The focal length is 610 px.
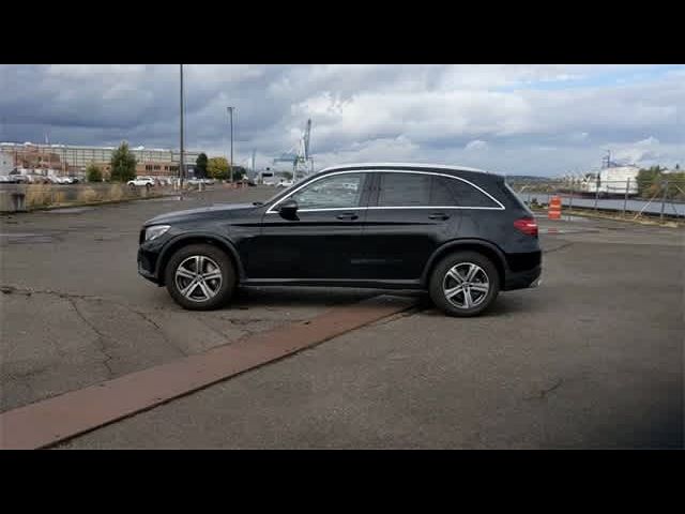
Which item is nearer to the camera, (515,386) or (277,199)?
(515,386)

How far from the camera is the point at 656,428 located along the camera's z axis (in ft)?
12.8

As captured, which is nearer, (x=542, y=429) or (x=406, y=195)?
(x=542, y=429)

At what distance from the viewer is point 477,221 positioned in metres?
7.05

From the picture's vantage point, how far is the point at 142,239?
7.25m

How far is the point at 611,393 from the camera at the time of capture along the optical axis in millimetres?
4594

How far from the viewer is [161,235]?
7059mm

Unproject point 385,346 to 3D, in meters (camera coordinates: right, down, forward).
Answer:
(0.41, 0.84, 5.77)

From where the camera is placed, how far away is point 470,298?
23.0 ft

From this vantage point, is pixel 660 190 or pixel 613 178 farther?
pixel 613 178

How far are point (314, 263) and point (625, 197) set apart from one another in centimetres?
2542

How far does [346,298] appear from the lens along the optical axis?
316 inches

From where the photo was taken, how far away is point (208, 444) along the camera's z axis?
355 cm

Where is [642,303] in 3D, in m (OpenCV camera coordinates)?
(3.93, 0.61, 8.00)

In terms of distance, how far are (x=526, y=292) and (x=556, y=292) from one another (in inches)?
16.9

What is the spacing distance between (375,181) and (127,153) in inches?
2753

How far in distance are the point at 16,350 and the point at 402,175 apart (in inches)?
174

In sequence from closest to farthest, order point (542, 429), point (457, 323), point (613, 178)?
point (542, 429) → point (457, 323) → point (613, 178)

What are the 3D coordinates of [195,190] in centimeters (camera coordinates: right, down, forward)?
(-1590, -723, 6600)

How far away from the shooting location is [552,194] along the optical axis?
4041 centimetres

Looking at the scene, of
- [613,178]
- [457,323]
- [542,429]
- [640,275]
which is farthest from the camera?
[613,178]

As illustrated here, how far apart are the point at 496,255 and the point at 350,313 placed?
5.93ft

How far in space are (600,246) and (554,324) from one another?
916cm
